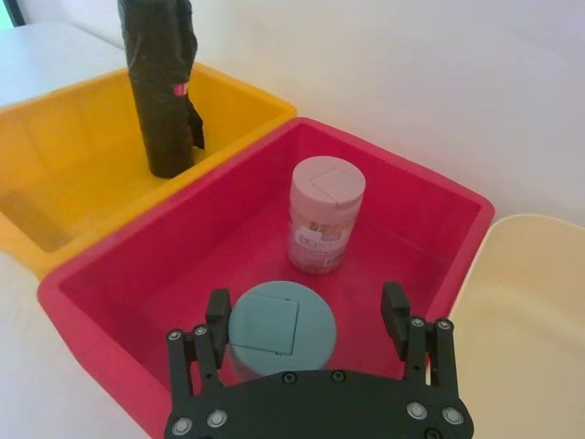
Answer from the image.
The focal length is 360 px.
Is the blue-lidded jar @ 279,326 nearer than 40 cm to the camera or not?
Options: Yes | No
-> Yes
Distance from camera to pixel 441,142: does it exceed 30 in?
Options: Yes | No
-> No
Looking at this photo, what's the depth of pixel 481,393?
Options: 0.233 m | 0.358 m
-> 0.233 m
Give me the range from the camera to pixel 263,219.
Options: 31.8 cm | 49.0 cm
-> 31.8 cm
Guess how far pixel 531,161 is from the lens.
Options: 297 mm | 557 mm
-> 297 mm
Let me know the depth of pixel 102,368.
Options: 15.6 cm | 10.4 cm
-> 15.6 cm
